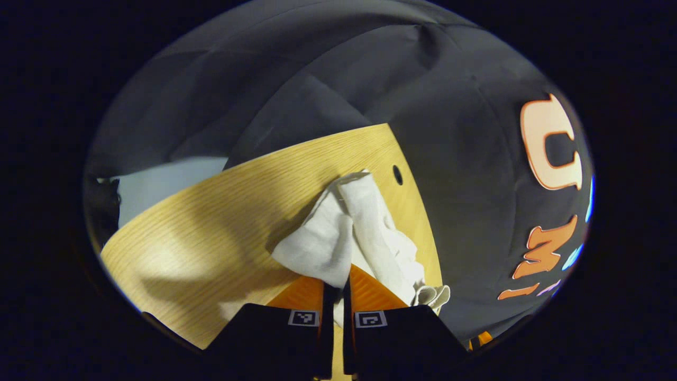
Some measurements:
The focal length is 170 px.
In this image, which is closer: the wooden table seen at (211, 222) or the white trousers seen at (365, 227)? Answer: the wooden table
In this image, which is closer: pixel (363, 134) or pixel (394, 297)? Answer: pixel (394, 297)
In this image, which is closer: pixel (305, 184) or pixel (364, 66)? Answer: pixel (305, 184)
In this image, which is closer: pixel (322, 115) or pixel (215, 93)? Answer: pixel (215, 93)
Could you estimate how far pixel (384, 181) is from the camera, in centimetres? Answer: 35.7 cm
